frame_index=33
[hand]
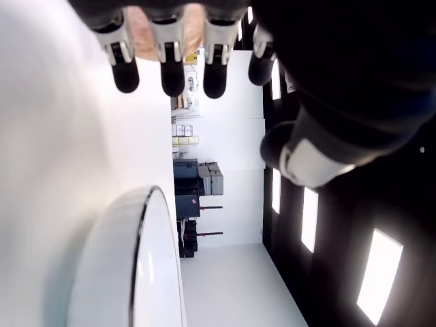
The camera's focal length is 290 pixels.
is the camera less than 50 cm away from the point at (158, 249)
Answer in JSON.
{"value": true}
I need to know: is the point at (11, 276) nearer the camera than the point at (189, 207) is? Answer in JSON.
{"value": true}
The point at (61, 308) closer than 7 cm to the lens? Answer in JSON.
{"value": false}
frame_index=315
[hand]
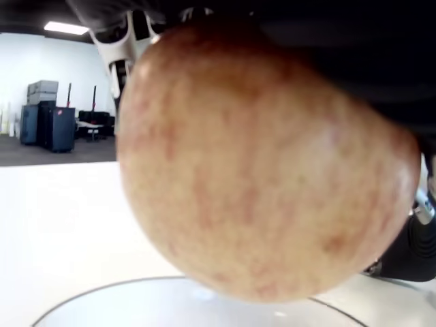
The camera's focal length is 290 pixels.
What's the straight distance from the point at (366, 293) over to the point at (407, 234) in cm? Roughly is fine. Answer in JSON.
{"value_cm": 7}
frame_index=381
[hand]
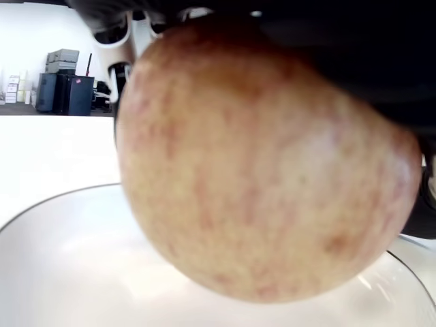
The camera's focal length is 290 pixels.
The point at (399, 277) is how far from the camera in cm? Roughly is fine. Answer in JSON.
{"value_cm": 16}
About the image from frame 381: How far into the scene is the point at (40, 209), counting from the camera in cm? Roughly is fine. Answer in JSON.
{"value_cm": 10}
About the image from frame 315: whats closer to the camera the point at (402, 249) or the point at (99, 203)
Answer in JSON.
{"value": "point at (402, 249)"}
